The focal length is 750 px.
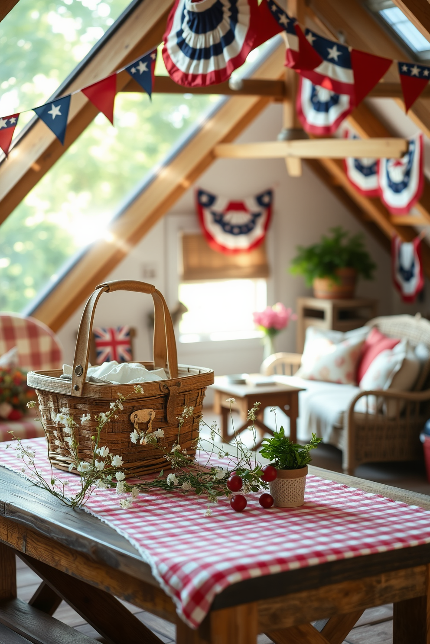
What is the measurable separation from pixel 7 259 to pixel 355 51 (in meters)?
6.14

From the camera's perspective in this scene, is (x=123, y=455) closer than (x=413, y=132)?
Yes

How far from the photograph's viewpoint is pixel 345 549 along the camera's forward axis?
1403 millimetres

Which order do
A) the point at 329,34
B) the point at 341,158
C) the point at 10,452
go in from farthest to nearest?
1. the point at 341,158
2. the point at 329,34
3. the point at 10,452

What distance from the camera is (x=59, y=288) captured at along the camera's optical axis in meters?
5.55

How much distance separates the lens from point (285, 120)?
4.98m

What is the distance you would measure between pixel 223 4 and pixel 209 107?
9.93 feet

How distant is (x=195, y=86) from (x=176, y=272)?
11.6 ft

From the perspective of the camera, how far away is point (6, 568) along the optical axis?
97.2 inches

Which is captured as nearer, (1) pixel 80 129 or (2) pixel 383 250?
(1) pixel 80 129

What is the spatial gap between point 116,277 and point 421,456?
294cm

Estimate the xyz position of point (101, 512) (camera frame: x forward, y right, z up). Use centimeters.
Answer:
(164, -25, -42)

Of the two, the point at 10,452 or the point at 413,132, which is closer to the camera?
the point at 10,452

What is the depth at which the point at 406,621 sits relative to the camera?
165 cm

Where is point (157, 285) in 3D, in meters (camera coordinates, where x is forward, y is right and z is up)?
(6.32, -0.49, 0.31)

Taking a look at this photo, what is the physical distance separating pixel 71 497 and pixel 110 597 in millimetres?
473

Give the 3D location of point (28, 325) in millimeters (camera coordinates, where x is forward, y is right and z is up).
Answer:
(4746, -1181, -23)

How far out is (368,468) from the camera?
186 inches

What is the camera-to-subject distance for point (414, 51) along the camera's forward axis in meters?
4.93

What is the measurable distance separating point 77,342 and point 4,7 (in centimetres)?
207

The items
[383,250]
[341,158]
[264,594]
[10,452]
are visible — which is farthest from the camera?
[383,250]

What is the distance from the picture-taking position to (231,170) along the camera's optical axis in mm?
6539

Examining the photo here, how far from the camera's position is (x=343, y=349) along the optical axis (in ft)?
16.8
